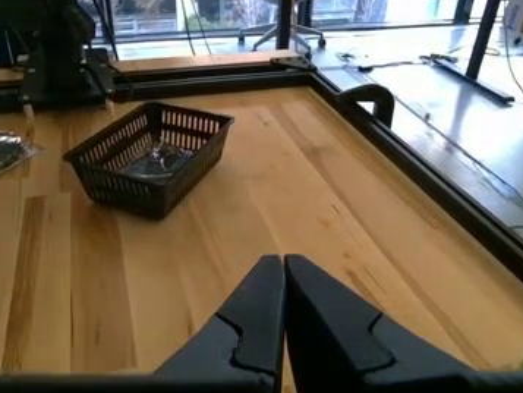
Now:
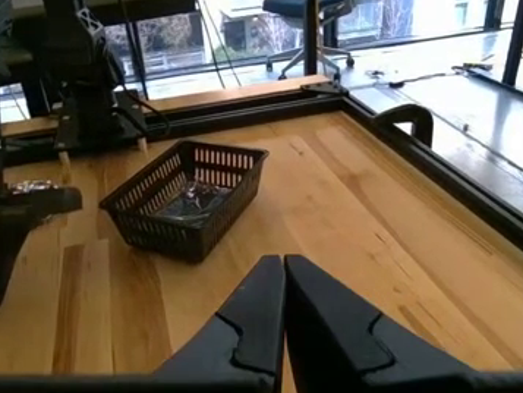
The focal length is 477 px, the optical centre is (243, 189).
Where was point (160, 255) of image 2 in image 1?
[122, 211]
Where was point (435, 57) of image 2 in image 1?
[405, 45]
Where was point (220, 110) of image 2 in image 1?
[189, 76]
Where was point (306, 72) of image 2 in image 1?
[278, 47]
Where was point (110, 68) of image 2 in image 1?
[76, 24]
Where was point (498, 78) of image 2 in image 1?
[462, 71]
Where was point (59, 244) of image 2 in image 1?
[20, 194]
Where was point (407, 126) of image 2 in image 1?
[370, 106]
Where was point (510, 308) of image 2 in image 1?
[446, 277]
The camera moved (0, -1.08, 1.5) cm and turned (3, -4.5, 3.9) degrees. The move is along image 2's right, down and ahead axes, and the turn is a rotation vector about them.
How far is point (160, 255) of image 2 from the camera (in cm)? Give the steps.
In image 1: (122, 211)
Lens distortion: small
Without the rotation = (122, 211) rotated by (-3, 4.5, -3.9) degrees = (163, 242)
Parallax in y = 242 - 255 = -13 px
Pixels from centre = 242 - 189 = 53 px
Depth = (focal length · move down - pixels from centre · move ahead) / parallax = (477 · (-1.08) - 53 · 1.5) / (-13) = (-515.16 - 79.5) / (-13) = -594.66 / (-13) = 45.7 cm
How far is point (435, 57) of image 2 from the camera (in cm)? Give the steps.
In image 1: (405, 45)
Lens distortion: small
Without the rotation = (405, 45) rotated by (-3, 4.5, -3.9) degrees = (436, 56)
Parallax in x = 436 - 435 = 1 px, too small to triangulate
Depth by eye ≈ 358.9 cm
